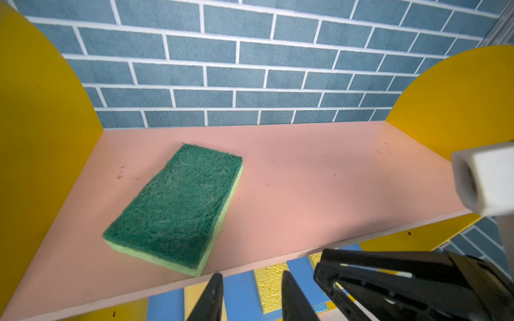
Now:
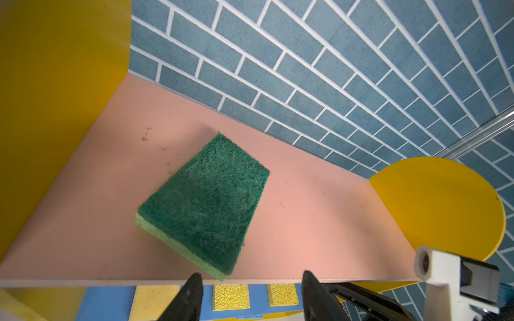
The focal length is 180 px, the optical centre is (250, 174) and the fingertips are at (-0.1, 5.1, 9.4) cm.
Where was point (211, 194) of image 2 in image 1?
[174, 201]
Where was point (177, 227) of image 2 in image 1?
[137, 239]
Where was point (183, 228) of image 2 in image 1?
[144, 238]
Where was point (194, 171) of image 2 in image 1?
[157, 186]
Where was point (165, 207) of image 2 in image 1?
[126, 226]
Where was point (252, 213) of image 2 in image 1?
[222, 203]
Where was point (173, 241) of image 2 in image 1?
[140, 253]
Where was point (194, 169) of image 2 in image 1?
[156, 185]
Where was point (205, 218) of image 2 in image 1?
[168, 224]
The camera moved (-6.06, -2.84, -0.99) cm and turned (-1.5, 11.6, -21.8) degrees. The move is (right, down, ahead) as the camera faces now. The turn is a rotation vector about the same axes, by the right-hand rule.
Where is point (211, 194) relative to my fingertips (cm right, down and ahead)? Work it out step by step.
In image 1: (174, 201)
Lens distortion: small
With the camera's turn undone = (174, 201) rotated by (1.5, -11.6, 21.8) degrees = (123, 158)
Shift in x = 123 - 211 = -88 px
Pixels from centre = 123 - 250 = -127 px
Depth = (focal length * move right - pixels from centre * move ahead) / shift = (180 * (-6.06) - (-127) * (-0.99)) / (-88) = (-1090.8 - 125.73) / (-88) = -1216.53 / (-88) = 13.8 cm
Right of the camera = (x - centre x) * depth / focal length = (211 - 250) * 13.8 / 180 = -3.0 cm
Down from the camera = (y - centre y) * depth / focal length = (194 - 174) * 13.8 / 180 = 1.5 cm
Offset = (right, down, depth) - fingertips = (-3.0, 1.5, 13.8) - (-0.1, 5.1, 9.4) = (-2.9, -3.6, 4.4) cm
Between the fingers? no
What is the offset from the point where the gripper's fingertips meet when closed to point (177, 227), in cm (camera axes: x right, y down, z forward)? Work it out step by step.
In image 1: (137, 239)
Lens distortion: small
With the camera's turn undone = (137, 239) rotated by (1.5, -11.6, 21.8) degrees = (60, 183)
Shift in x = 60 - 177 = -117 px
Pixels from centre = 60 - 250 = -190 px
Depth = (focal length * move right - pixels from centre * move ahead) / shift = (180 * (-6.06) - (-190) * (-0.99)) / (-117) = (-1090.8 - 188.1) / (-117) = -1278.9 / (-117) = 10.9 cm
Right of the camera: about -4.4 cm
Down from the camera: about 2.9 cm
Offset = (right, down, depth) - fingertips = (-4.4, 2.9, 10.9) - (-0.1, 5.1, 9.4) = (-4.3, -2.2, 1.5) cm
Between the fingers? no
